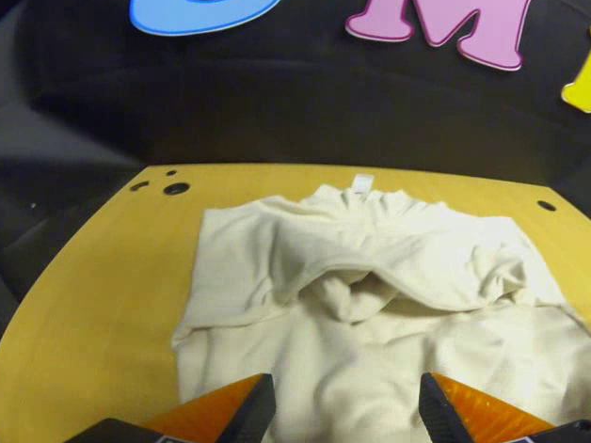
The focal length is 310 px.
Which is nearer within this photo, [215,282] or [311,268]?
[311,268]

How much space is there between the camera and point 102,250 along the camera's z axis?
39.4 centimetres

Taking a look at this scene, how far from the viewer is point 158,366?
9.30 inches

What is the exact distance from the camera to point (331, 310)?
0.275m

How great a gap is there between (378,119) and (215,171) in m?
0.348

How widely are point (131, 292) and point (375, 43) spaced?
1.853 ft

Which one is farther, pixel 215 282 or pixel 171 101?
pixel 171 101

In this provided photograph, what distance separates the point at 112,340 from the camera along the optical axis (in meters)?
0.258

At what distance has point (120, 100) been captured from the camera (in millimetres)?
475

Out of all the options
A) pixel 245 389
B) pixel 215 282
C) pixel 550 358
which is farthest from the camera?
pixel 215 282

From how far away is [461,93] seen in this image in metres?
0.475

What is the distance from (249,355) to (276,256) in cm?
12.9

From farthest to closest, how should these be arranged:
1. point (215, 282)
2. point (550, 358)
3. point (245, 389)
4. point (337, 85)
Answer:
point (337, 85), point (215, 282), point (550, 358), point (245, 389)

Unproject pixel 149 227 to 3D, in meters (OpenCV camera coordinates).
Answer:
(-0.238, 0.005, 0.447)

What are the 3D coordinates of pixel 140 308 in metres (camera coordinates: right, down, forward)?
(-0.182, 0.106, 0.300)

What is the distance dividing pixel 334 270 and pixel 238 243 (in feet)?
0.503

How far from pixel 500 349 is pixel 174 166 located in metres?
0.702

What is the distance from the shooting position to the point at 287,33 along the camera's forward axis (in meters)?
0.419

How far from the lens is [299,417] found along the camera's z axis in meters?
0.186

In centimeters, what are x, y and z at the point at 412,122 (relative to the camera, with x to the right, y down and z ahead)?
(22.5, -23.1, 54.3)

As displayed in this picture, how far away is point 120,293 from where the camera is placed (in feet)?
1.046

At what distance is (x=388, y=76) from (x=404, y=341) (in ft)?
1.624

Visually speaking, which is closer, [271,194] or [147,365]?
[147,365]
